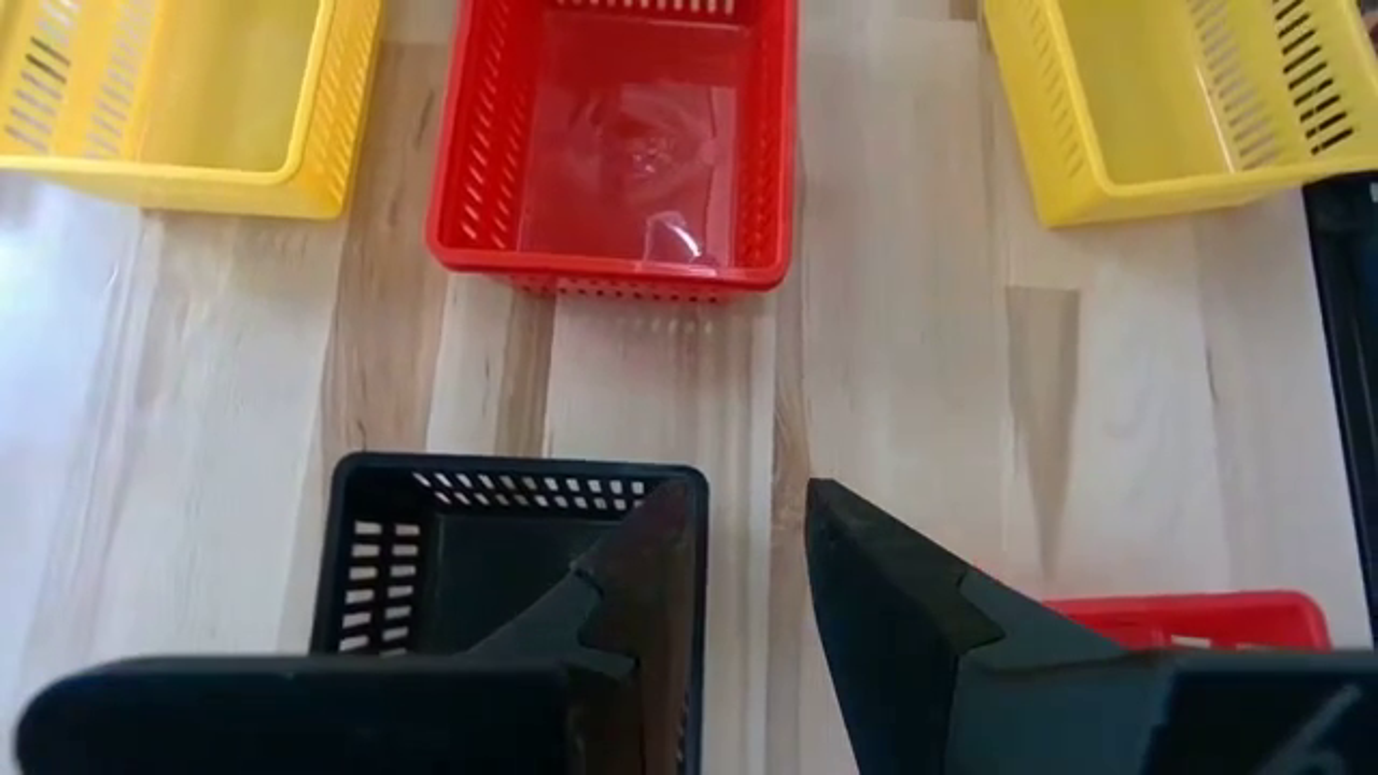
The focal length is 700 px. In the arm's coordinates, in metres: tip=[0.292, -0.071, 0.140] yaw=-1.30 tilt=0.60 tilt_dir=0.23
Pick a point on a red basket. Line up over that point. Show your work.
Red basket: pixel (614, 168)
Where the gripper would land: (712, 547)
Offset right in the image ≈ -0.040 m
Offset up in the image ≈ 0.155 m
Image right, in the arm's axes = (cos(yaw), sin(yaw)) = (cos(-1.30), sin(-1.30)) = (0.267, -0.964)
Image up, in the arm's axes = (-sin(yaw), cos(yaw)) = (0.964, 0.267)
Move = offset right × image right + offset up × image up = -0.040 × (0.267, -0.964) + 0.155 × (0.964, 0.267) = (0.139, 0.080) m
Target = tip + move = (0.292, -0.071) + (0.139, 0.080) = (0.431, 0.009) m
Length of the move = √(0.139² + 0.080²) = 0.160 m
Lined up to begin with (within 0.02 m)? 0.160 ≥ 0.02, so no
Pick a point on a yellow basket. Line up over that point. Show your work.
Yellow basket: pixel (184, 100)
Where the gripper would land: (712, 547)
Offset right in the image ≈ -0.223 m
Offset up in the image ≈ 0.187 m
Image right, in the arm's axes = (cos(yaw), sin(yaw)) = (cos(-1.30), sin(-1.30)) = (0.267, -0.964)
Image up, in the arm's axes = (-sin(yaw), cos(yaw)) = (0.964, 0.267)
Move = offset right × image right + offset up × image up = -0.223 × (0.267, -0.964) + 0.187 × (0.964, 0.267) = (0.121, 0.265) m
Target = tip + move = (0.292, -0.071) + (0.121, 0.265) = (0.413, 0.194) m
Length of the move = √(0.121² + 0.265²) = 0.291 m
Lined up to begin with (within 0.02 m)? 0.291 ≥ 0.02, so no
